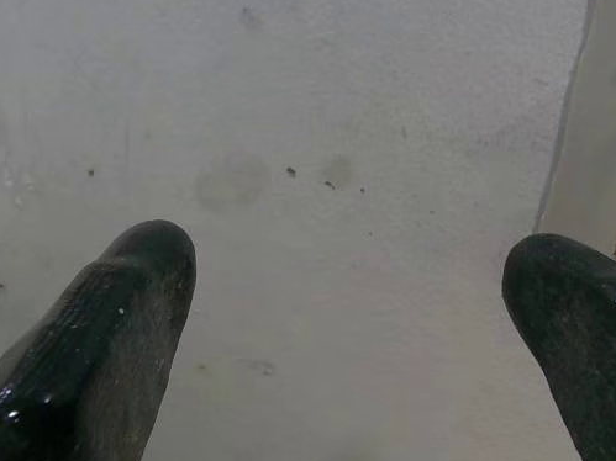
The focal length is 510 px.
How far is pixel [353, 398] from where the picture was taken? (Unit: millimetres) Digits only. 413
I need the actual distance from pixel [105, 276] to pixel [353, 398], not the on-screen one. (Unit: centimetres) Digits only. 37.0
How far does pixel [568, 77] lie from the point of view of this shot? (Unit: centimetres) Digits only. 29.0
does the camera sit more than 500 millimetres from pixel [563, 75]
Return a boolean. False
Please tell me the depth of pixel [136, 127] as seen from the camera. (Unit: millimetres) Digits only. 455
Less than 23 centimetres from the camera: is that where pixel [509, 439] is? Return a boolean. False
